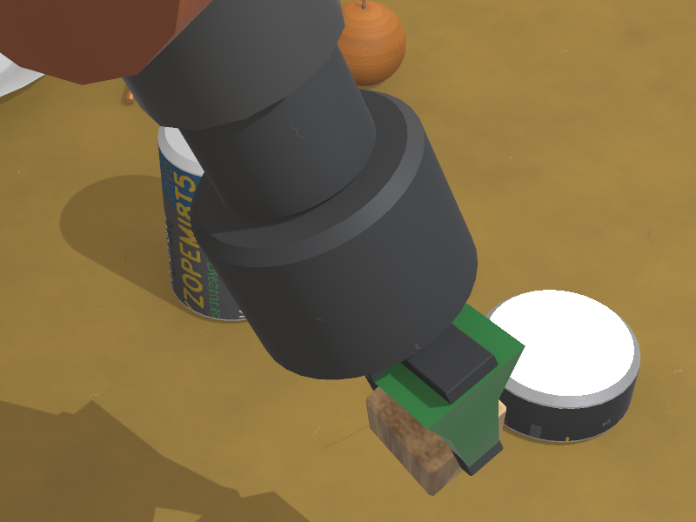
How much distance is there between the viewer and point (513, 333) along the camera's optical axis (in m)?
0.693

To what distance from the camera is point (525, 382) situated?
66.8cm

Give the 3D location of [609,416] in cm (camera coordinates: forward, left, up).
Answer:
(67.7, -13.4, -7.9)

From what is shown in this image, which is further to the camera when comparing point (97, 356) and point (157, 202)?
point (157, 202)

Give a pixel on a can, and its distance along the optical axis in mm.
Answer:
(566, 365), 677 mm

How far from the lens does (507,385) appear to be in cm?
67.0

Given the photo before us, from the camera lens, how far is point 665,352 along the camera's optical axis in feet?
2.409

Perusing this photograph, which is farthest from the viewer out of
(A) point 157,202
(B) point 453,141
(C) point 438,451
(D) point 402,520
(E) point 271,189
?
(B) point 453,141

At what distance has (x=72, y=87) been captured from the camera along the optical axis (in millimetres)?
910

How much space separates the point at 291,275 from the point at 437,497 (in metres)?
0.283

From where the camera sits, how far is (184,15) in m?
0.321

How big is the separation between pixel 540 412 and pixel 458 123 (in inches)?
10.99

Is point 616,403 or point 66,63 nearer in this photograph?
point 66,63

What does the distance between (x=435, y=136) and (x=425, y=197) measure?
47.0cm

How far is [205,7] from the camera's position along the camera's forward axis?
349 millimetres

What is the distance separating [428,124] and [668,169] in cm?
16.0

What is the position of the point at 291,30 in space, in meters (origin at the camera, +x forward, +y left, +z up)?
(0.365, 0.016, 0.063)

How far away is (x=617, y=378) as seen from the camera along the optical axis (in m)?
0.671
